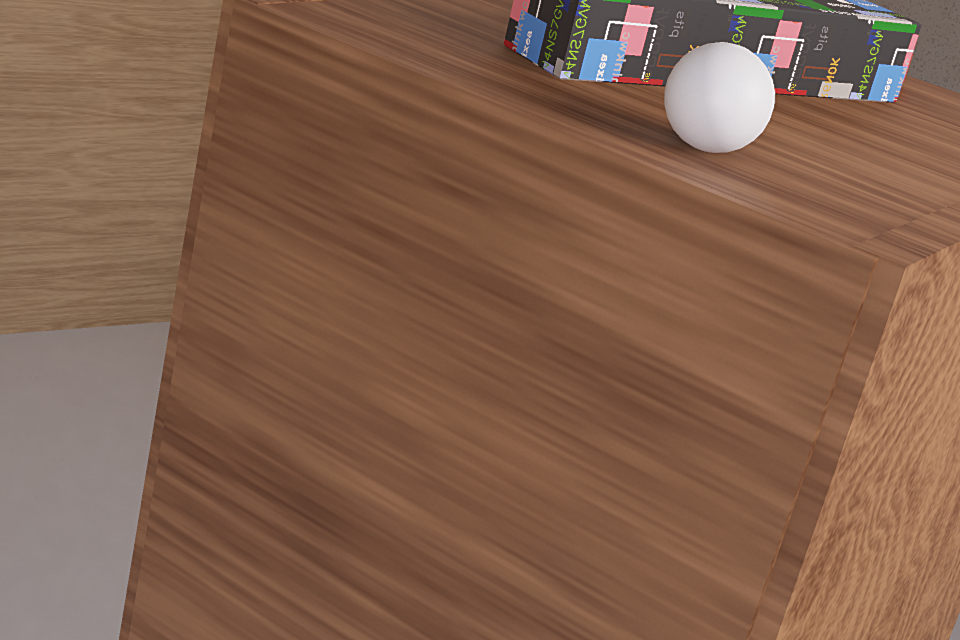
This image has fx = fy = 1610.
Measured from the camera, the ball at x=719, y=97 is 54.9 centimeters away.
Measured from the camera, the point at x=679, y=238 is 53.6 centimeters away.
The image puts the point at x=296, y=523 at a depth of 66.5 centimeters.
The image puts the point at x=232, y=322 at a depth of 66.3 centimeters.
The camera sees the point at x=654, y=41 at a depth of 63.8 centimeters.
Along the camera's viewing axis, the point at x=579, y=574 is 58.7 centimeters out.
The camera's distance to the point at x=522, y=520 comes out to 59.7 centimeters.
Relative to the camera, the point at x=165, y=546 sits at a depth of 71.4 centimeters.
